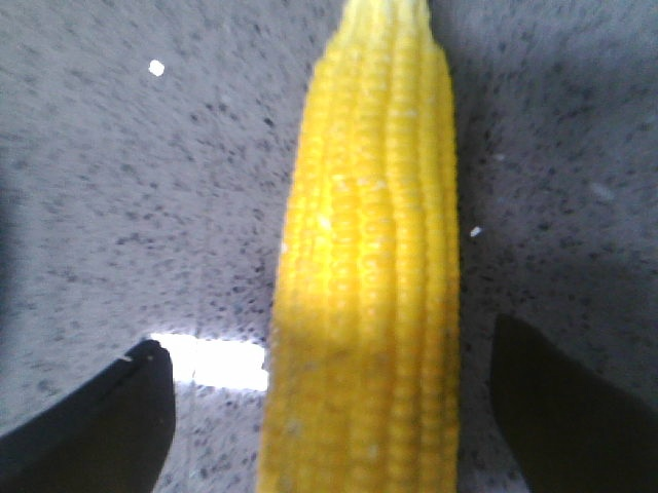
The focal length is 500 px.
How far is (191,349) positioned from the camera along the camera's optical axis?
0.562 feet

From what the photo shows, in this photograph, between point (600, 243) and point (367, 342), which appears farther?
point (600, 243)

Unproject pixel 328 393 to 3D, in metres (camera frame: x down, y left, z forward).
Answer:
(0.036, -0.001, 0.115)

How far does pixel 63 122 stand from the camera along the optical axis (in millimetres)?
185

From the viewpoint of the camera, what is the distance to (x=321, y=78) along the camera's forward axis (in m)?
0.136

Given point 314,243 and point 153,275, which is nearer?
point 314,243

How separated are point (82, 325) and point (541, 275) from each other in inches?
6.04

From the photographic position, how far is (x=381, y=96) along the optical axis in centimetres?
12.6

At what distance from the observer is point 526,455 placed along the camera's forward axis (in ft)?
0.337

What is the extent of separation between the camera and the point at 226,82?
0.175m

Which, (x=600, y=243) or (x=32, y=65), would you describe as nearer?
(x=600, y=243)

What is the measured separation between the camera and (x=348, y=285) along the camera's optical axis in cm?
11.9

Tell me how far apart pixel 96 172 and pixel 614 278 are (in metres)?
0.173

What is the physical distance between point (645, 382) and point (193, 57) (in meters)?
0.176

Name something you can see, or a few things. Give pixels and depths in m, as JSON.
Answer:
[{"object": "corn", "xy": [364, 276], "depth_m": 0.118}]

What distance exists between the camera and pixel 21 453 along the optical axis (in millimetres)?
72

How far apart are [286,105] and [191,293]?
0.071m

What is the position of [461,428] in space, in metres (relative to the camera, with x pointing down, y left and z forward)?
(0.059, -0.041, 0.155)
